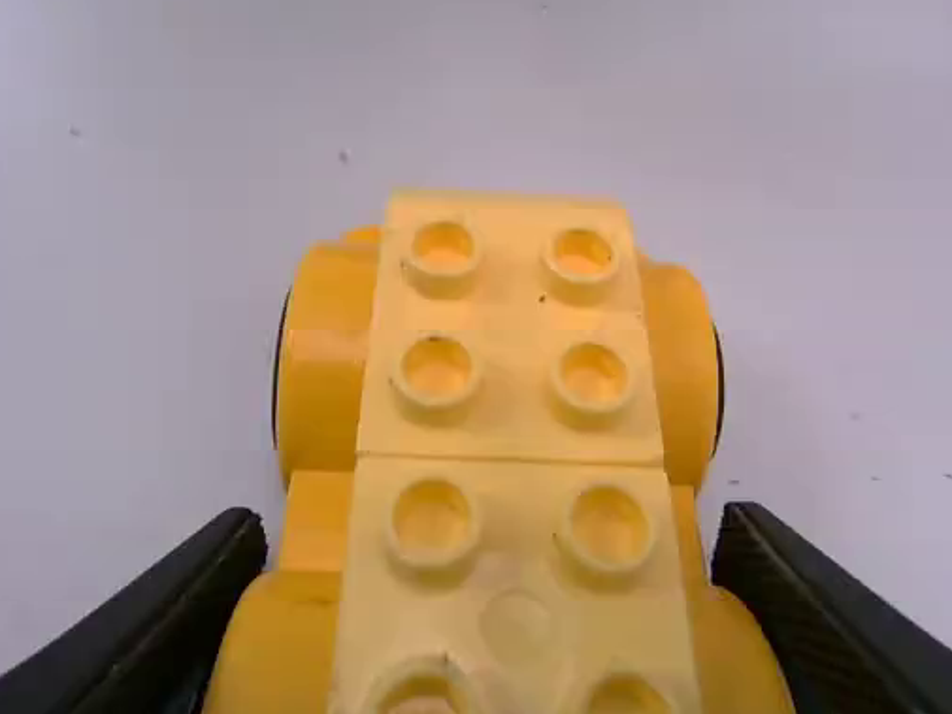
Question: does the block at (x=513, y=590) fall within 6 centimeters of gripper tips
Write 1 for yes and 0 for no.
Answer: 1

